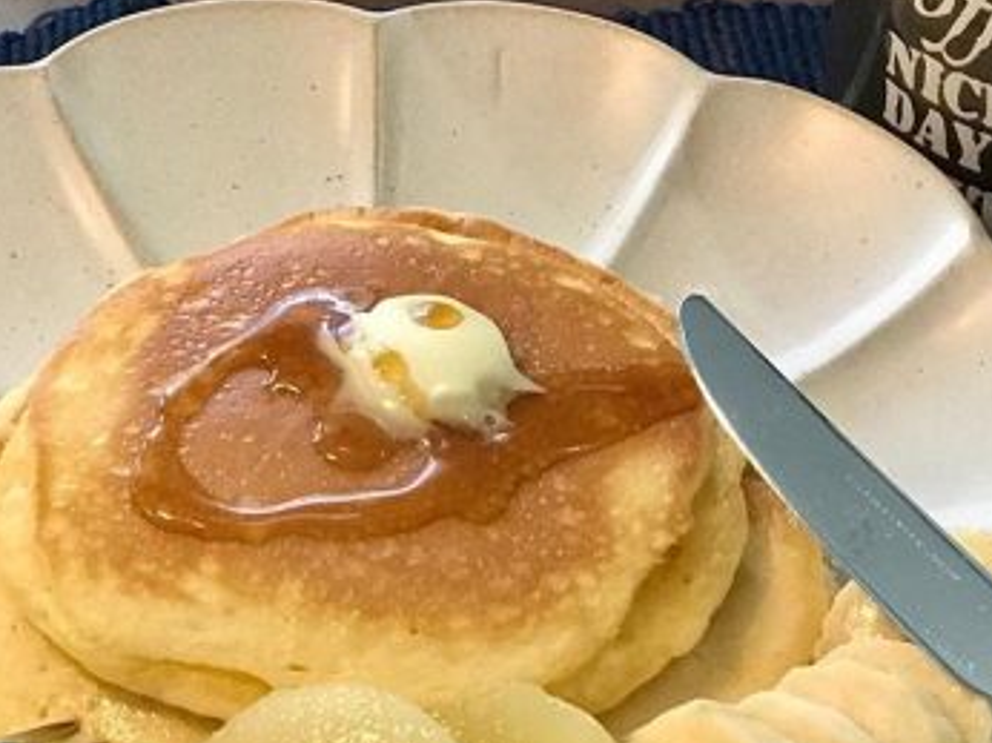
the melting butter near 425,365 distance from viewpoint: 23.3 in.
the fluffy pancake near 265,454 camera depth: 23.2 in.
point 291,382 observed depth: 23.5 in.
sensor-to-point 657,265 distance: 25.6 in.
